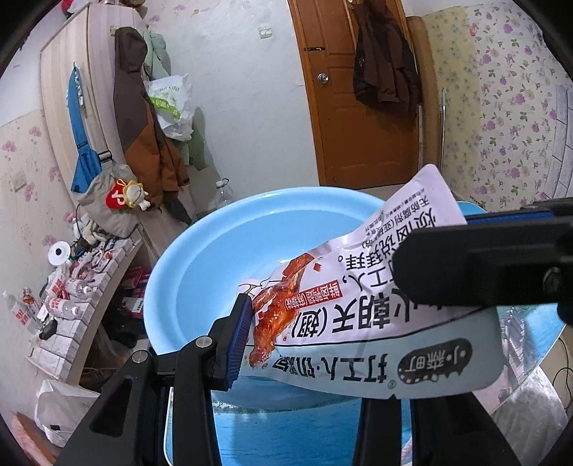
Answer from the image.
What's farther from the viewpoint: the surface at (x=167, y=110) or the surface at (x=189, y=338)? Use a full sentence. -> When the surface at (x=167, y=110) and the surface at (x=189, y=338) are compared by camera distance, the farther is the surface at (x=167, y=110).
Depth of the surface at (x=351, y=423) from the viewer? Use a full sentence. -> The surface at (x=351, y=423) appears at a camera distance of 12.9 centimetres.
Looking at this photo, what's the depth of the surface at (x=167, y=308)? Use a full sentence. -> The depth of the surface at (x=167, y=308) is 16.4 centimetres.
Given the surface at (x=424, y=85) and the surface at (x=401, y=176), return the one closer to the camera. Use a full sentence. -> Looking at the surface at (x=424, y=85) and the surface at (x=401, y=176), what sits nearer the lens is the surface at (x=424, y=85).
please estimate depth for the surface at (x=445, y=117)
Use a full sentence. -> From the lens, the surface at (x=445, y=117) is about 104.8 centimetres away.
